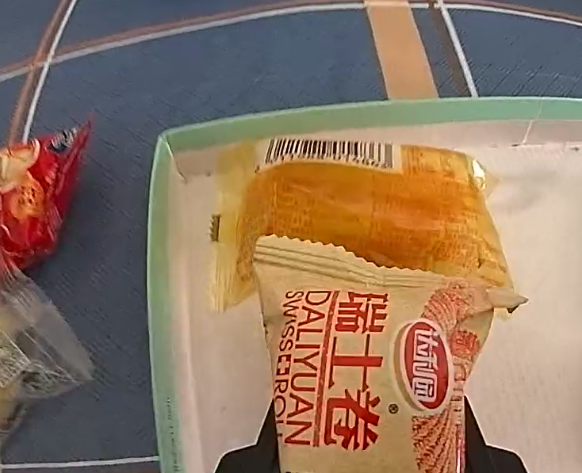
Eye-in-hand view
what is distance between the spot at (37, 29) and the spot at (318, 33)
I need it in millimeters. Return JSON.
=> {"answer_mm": 192}
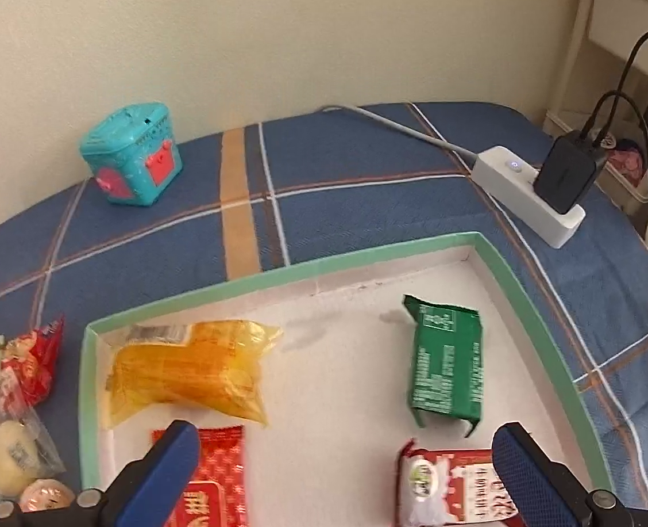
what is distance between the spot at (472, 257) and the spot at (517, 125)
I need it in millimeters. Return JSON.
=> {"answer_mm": 304}
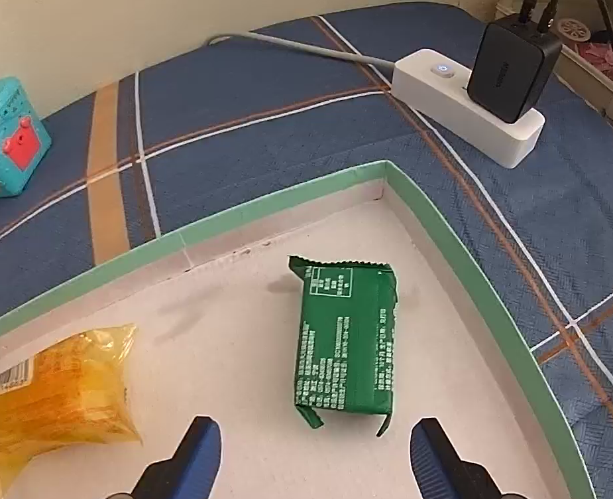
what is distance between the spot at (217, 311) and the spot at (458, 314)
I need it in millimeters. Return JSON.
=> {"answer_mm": 124}
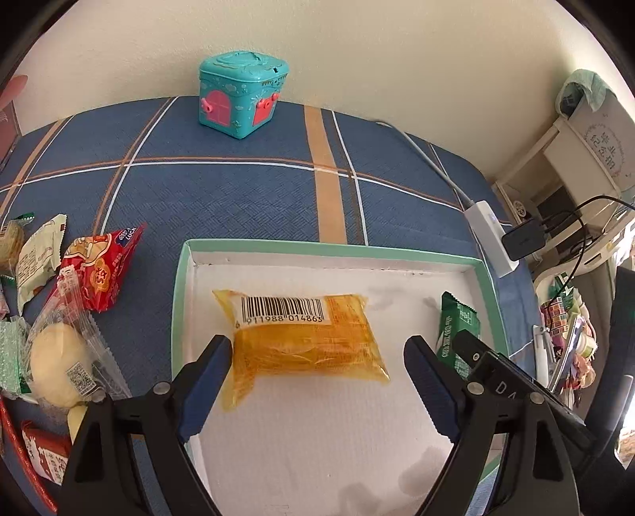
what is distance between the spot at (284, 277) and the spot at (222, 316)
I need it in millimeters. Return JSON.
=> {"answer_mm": 52}
